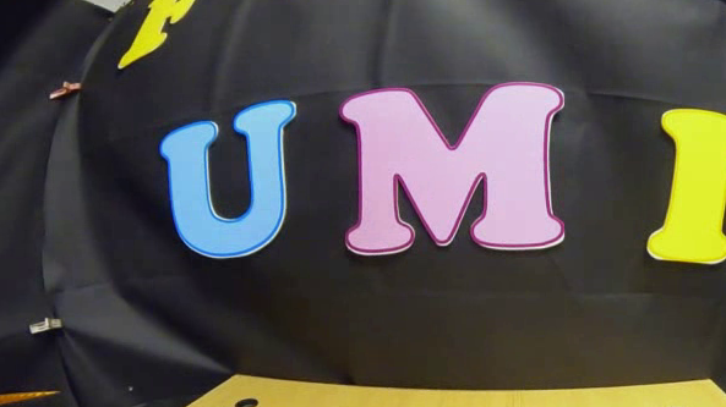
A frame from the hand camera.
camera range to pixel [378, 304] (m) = 0.68
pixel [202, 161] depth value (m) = 0.74
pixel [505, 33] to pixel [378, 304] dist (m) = 0.58
